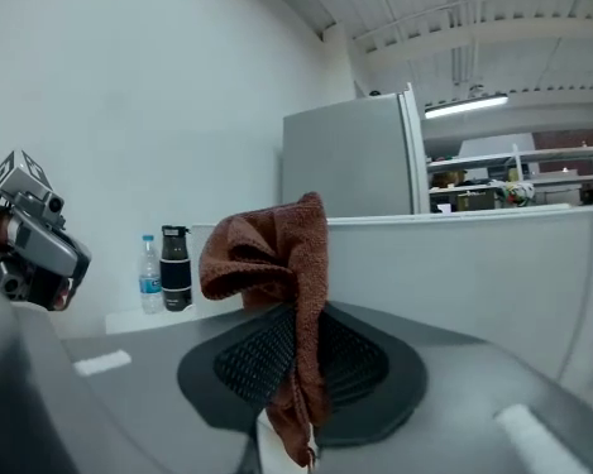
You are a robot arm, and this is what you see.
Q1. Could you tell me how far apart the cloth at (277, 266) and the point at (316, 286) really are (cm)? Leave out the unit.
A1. 2.3

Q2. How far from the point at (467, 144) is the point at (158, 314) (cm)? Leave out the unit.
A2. 492.7

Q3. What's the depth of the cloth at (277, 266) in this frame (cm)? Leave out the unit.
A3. 10.0

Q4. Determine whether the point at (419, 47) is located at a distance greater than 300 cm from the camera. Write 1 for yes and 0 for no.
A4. 0

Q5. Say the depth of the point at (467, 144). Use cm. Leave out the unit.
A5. 274.4

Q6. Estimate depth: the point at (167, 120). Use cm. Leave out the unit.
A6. 51.0

